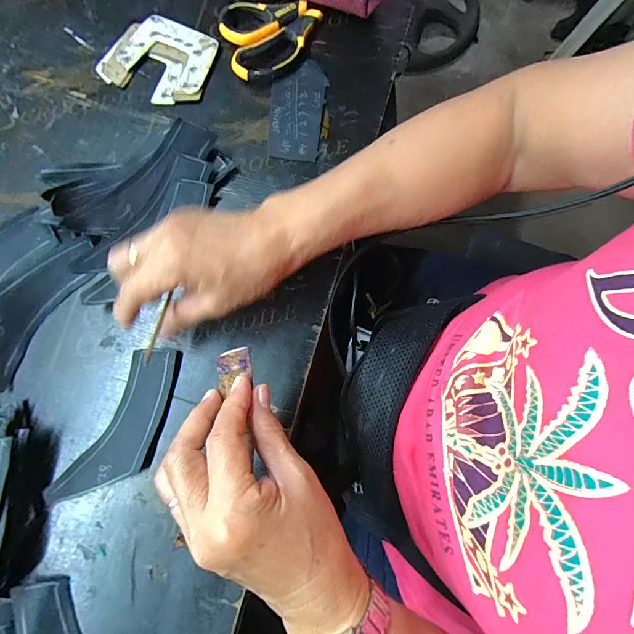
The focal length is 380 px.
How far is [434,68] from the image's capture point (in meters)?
1.25

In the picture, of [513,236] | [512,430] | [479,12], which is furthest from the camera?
[479,12]

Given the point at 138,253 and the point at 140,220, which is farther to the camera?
the point at 140,220

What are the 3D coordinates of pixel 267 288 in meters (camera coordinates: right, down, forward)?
(-0.035, -0.020, 0.269)

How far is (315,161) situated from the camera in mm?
360

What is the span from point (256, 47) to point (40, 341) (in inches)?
13.29

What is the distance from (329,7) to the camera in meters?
0.38

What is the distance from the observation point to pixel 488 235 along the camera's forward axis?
596mm

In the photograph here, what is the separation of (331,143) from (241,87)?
105 millimetres

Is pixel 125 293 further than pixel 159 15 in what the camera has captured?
No

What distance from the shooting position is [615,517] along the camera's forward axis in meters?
0.16

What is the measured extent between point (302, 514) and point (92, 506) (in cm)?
19.6

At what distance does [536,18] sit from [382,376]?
1505 millimetres

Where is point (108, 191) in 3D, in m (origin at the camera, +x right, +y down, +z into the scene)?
(-0.174, -0.105, 0.320)

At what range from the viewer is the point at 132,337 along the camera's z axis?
0.32 metres

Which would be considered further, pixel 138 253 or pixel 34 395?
pixel 34 395

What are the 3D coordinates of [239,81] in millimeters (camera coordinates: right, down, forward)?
(-75, -230, 373)

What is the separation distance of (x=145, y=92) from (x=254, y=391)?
0.33 m

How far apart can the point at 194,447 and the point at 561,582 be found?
0.609ft

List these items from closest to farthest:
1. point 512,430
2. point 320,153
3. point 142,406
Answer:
point 512,430, point 142,406, point 320,153

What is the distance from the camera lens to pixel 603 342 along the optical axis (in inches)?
7.07

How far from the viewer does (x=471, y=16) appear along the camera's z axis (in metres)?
1.28

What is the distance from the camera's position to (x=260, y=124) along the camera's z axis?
1.209 feet
